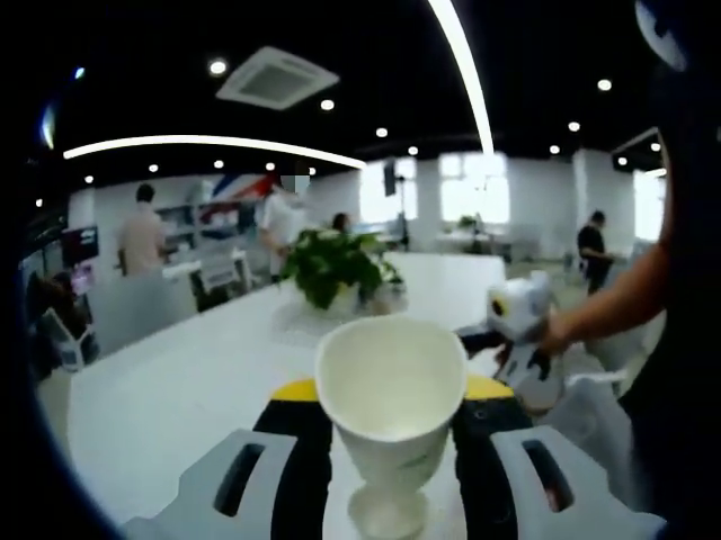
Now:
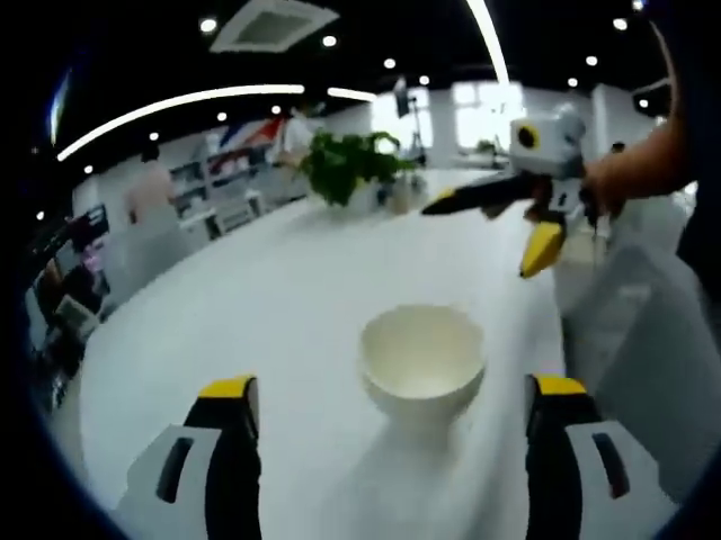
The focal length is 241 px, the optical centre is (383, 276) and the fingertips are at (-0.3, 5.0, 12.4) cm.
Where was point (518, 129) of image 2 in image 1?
[492, 301]
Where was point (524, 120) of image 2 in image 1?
[496, 294]
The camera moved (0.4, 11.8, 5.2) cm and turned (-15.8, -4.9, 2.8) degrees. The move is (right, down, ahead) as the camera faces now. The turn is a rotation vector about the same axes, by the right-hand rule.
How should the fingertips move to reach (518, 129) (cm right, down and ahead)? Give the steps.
Same point in image 1: (492, 301)
Lens distortion: too large to triangulate
Estimated depth ≈ 17.9 cm
Right of the camera ≈ 13.5 cm
Down from the camera ≈ -14.7 cm
From the fingertips = (right, down, depth) - fingertips = (13.5, -14.7, 17.9) - (-0.3, 5.0, 12.4) = (13.8, -19.7, 5.5) cm
Would closing now pinch that exact spot? no
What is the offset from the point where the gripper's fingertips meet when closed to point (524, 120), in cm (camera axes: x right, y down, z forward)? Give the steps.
Same point in image 1: (496, 294)
Lens distortion: too large to triangulate
Estimated depth ≈ 17.0 cm
Right of the camera ≈ 13.9 cm
Down from the camera ≈ -15.4 cm
From the fingertips = (right, down, depth) - fingertips = (13.9, -15.4, 17.0) - (-0.3, 5.0, 12.4) = (14.2, -20.4, 4.6) cm
Would closing now pinch that exact spot? no
